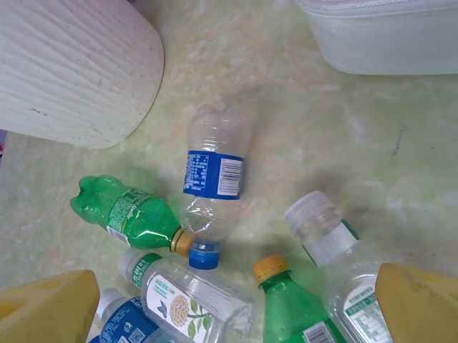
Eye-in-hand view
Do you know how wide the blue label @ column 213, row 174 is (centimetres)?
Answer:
5.3 centimetres
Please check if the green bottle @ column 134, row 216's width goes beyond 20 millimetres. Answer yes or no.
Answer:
Yes
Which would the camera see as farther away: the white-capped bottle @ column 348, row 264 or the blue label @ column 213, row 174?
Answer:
The blue label
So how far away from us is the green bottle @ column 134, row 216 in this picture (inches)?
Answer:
11.6 inches
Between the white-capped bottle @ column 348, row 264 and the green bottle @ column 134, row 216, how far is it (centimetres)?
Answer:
21.1 centimetres
